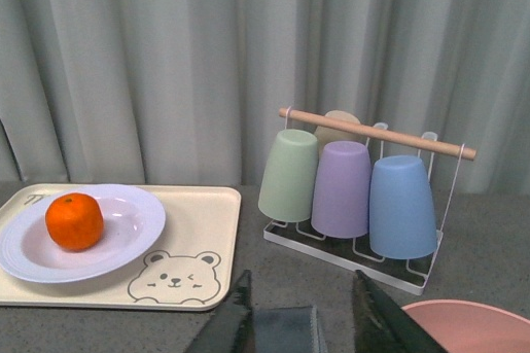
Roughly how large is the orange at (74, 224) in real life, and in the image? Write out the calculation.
True size ≈ 7.9 cm
Endpoints: (65, 194), (83, 249)
Size in pixels = √((83 − 65)² + (249 − 194)²) = 58 px
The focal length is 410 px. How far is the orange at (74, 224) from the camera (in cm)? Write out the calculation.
Depth = focal length × true size ÷ size in pixels = 410 × 7.9 ÷ 58 = 55.8 cm
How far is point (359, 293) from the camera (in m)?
0.099
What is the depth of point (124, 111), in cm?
67.2
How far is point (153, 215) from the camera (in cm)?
60.8
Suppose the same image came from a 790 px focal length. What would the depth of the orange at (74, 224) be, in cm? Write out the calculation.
Depth = focal length × true size ÷ size in pixels = 790 × 7.9 ÷ 58 = 107.6 cm
